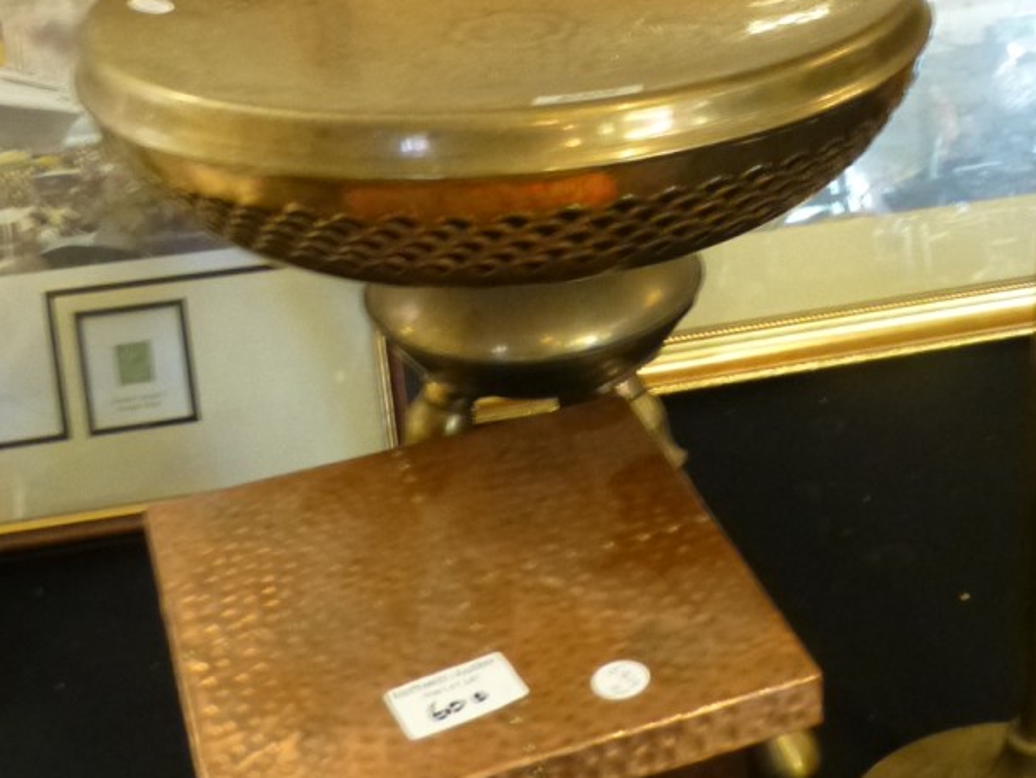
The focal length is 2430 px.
> which of the engraved brass lid at [504, 37] and the spot at pixel [964, 575] does the camera see from farther away
spot at pixel [964, 575]
> distance camera the spot at pixel [557, 492]
(in inches) Number only.
32.8
> Which sits closer to the camera, the spot at pixel [369, 418] or the spot at pixel [202, 616], in this frame?
spot at pixel [202, 616]
